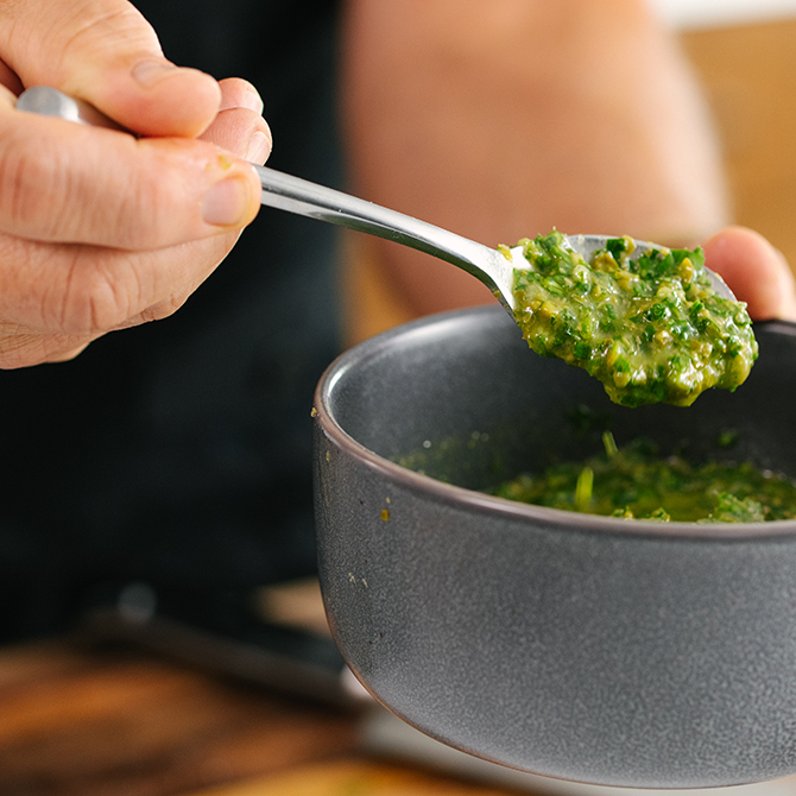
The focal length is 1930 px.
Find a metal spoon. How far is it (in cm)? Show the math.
Location: (358, 212)
Endpoints: (21, 102), (734, 297)
Apparent size = √((734 - 21)² + (297 - 102)²) = 739 px
Physical size ≈ 16.8 cm
Depth = focal length × physical size / apparent size = 1930 × 16.8 / 739 = 43.9 cm
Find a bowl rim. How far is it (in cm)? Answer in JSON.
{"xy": [664, 528], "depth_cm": 38.0}
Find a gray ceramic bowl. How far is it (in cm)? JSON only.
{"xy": [639, 587], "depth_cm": 38.2}
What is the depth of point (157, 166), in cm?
42.0
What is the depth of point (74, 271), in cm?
44.7
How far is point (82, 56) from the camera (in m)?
0.43
